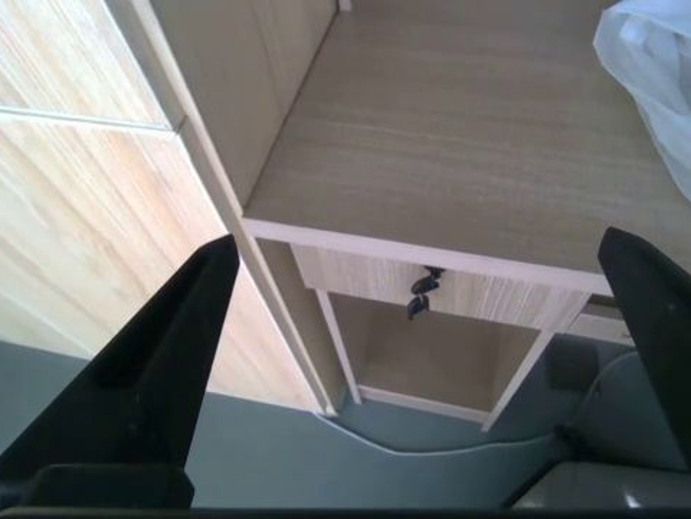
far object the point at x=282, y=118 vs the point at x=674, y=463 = The point at x=674, y=463.
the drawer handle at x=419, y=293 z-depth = 413 mm.
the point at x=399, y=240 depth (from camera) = 378 mm.
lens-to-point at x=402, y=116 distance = 458 mm.
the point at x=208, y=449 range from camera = 966 mm.
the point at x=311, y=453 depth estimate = 936 mm.
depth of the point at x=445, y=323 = 929 mm.
